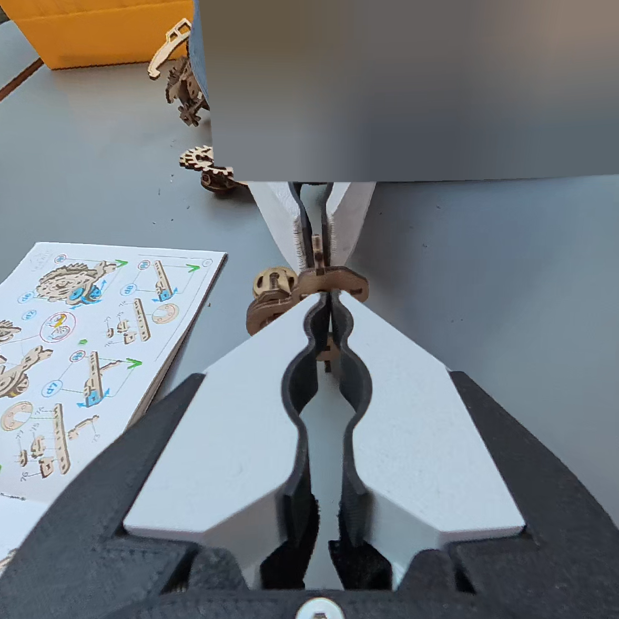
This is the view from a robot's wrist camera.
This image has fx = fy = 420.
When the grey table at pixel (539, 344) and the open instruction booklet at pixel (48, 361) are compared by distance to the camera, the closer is the grey table.
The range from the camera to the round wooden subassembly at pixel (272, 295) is 0.16 metres.
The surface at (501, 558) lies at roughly 0.06 metres from the camera.
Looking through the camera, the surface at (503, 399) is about 0.17 metres away.
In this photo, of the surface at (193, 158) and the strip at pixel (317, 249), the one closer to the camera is the strip at pixel (317, 249).
